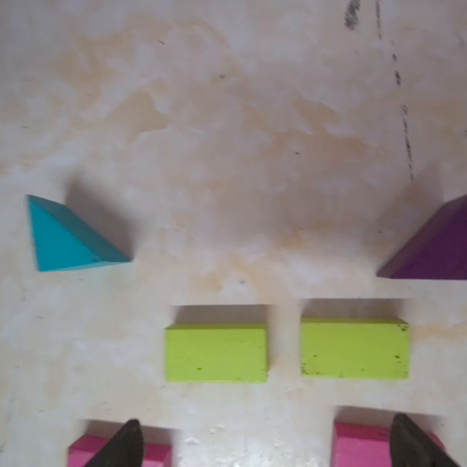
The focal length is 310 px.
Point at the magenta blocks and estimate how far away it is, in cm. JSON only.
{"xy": [360, 454], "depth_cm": 17.0}
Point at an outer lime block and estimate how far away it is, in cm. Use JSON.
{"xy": [354, 349], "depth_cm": 17.1}
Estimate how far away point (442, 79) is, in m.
0.182
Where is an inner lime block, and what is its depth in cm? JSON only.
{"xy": [216, 353], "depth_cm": 17.6}
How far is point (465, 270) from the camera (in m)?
0.153
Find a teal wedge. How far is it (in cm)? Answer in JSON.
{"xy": [68, 237], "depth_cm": 16.8}
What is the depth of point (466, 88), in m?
0.181
